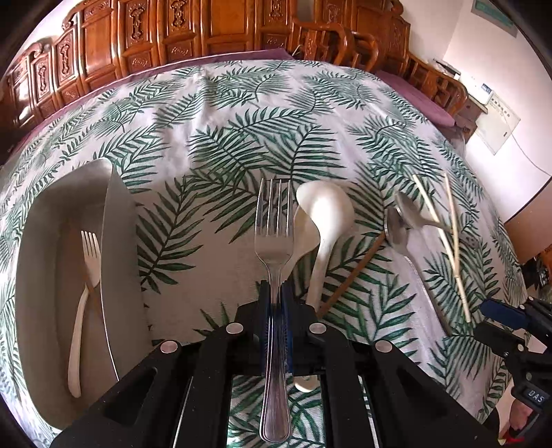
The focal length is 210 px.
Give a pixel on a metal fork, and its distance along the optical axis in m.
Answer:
(274, 237), 0.150 m

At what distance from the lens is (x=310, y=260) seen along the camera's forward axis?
161 mm

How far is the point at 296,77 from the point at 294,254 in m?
0.386

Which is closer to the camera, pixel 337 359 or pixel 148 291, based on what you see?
pixel 337 359

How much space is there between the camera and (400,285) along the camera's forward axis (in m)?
0.158

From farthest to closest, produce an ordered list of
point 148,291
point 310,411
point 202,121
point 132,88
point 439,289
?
point 132,88 > point 202,121 > point 439,289 > point 148,291 > point 310,411

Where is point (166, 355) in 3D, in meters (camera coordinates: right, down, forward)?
(-0.040, 0.044, 0.061)

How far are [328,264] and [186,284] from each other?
0.109m

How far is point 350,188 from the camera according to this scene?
201 millimetres

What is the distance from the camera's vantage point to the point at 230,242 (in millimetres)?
162

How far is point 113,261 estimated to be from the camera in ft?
0.336

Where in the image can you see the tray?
[45, 241]

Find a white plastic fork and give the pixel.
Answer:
[92, 264]

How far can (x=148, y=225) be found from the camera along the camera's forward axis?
0.161 meters

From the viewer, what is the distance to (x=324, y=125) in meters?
0.254

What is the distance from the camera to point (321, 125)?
0.833ft

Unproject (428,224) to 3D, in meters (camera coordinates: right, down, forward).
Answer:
(0.170, -0.011, 0.192)

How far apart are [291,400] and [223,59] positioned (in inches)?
41.85

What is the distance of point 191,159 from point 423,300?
26.7 cm

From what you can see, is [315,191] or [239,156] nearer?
[315,191]
